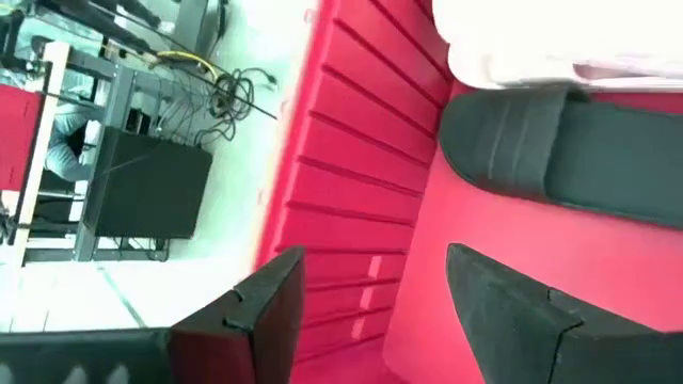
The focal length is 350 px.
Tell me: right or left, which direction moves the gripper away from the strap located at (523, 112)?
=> left
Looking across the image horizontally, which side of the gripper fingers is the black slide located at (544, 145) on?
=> right
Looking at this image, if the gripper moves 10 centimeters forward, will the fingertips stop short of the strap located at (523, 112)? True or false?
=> true
